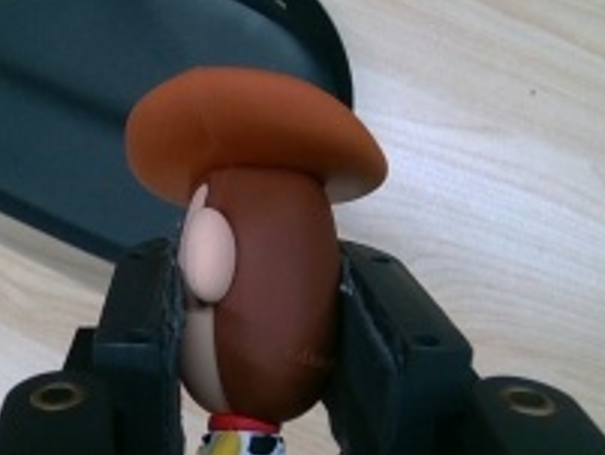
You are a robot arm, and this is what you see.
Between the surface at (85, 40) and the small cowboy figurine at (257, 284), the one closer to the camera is the small cowboy figurine at (257, 284).
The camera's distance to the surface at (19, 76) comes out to 31 cm.
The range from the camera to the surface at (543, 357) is 31 cm.
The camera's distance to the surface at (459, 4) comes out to 34 cm.
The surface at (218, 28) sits 32 cm from the camera.
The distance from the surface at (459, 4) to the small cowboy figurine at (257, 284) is 28 cm.
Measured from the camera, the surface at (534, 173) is 33 cm away.
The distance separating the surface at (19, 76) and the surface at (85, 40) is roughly 4 cm.
